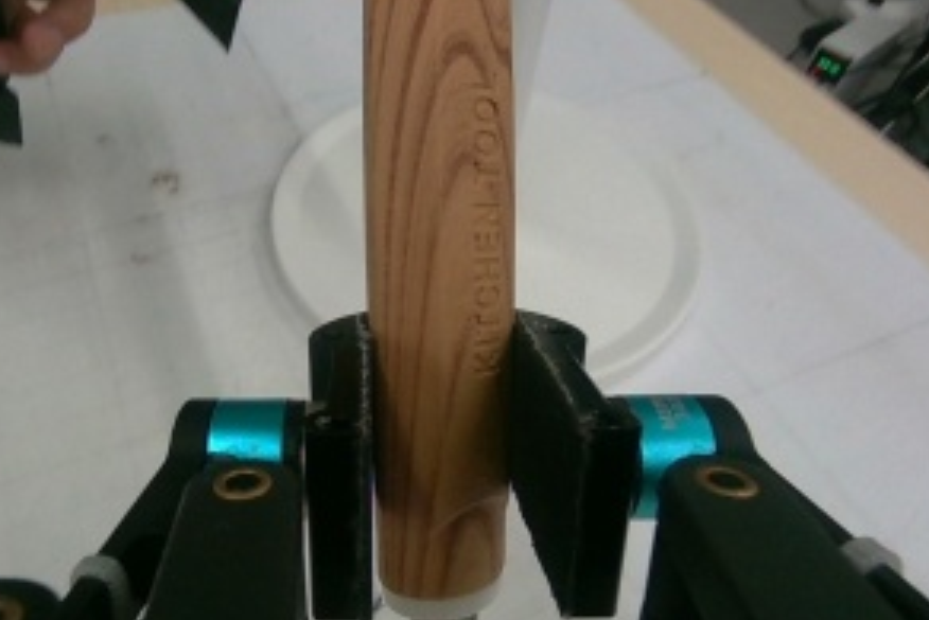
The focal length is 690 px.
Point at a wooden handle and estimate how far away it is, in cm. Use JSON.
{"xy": [437, 4], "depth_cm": 8.5}
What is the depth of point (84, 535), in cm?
25.2
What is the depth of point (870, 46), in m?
1.34
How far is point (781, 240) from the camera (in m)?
0.35
